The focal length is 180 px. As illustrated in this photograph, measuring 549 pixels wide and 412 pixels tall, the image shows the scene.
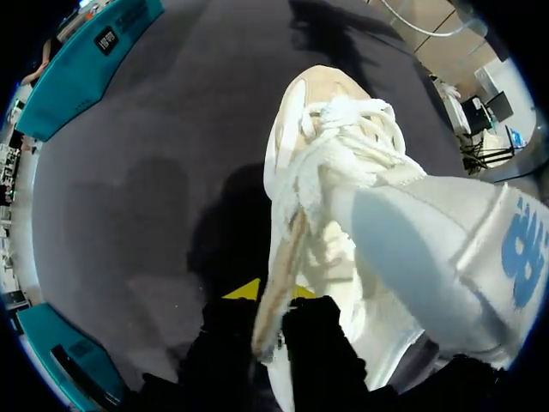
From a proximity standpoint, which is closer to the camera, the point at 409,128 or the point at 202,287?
the point at 202,287

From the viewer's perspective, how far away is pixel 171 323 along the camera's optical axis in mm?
141

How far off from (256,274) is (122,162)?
191 mm

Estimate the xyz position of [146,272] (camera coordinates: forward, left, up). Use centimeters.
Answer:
(14.3, 12.8, -6.3)

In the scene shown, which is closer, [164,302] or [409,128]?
[164,302]

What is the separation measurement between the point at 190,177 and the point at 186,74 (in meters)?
0.14

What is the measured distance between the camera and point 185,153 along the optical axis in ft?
0.51

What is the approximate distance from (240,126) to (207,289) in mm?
156

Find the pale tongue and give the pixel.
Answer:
[447,241]

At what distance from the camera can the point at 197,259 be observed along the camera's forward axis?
0.489ft

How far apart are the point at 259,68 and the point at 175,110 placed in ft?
0.36

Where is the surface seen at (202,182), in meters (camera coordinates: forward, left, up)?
(0.154, 0.063, 0.025)

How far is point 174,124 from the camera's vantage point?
15.6 cm

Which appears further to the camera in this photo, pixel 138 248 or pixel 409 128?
pixel 409 128

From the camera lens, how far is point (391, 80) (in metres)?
0.18

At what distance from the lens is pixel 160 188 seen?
5.93 inches

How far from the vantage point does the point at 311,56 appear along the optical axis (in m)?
0.17

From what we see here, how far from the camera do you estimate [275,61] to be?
0.17 meters
